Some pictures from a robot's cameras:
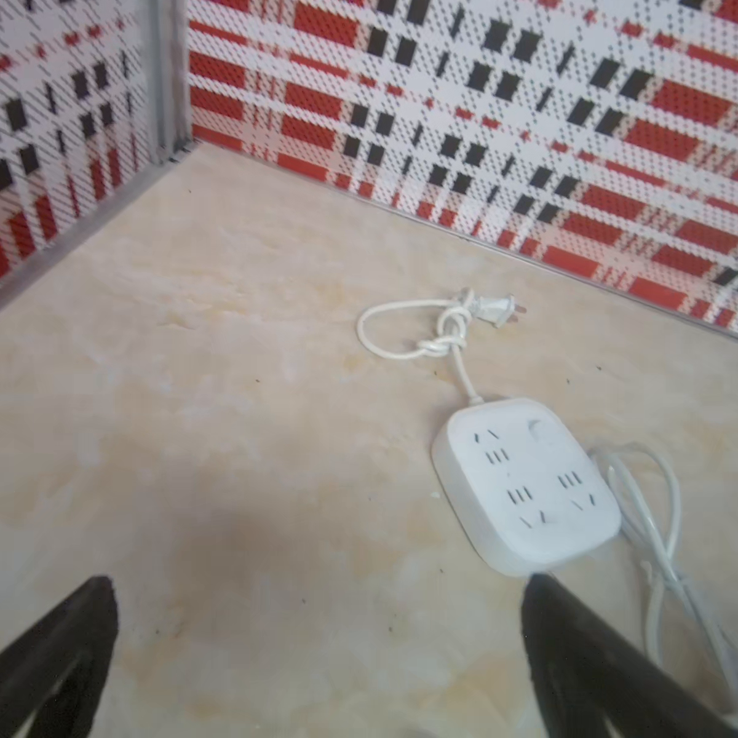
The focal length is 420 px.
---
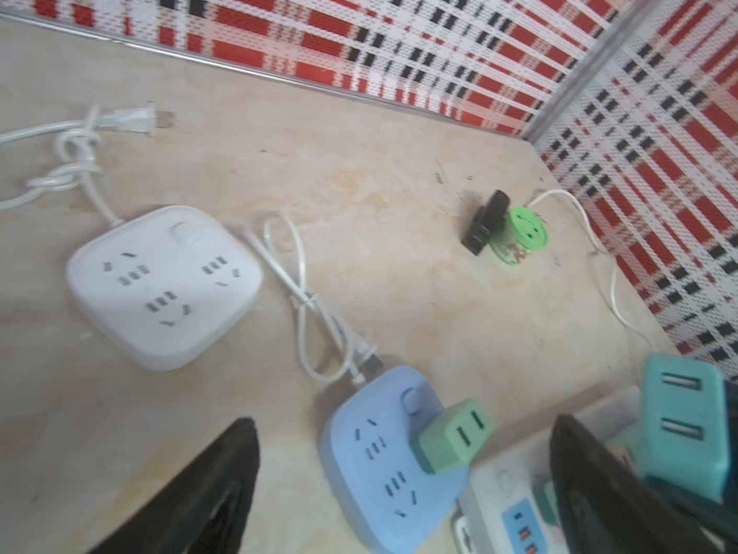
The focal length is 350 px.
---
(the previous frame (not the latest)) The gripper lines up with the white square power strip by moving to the right.
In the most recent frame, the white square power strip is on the left.
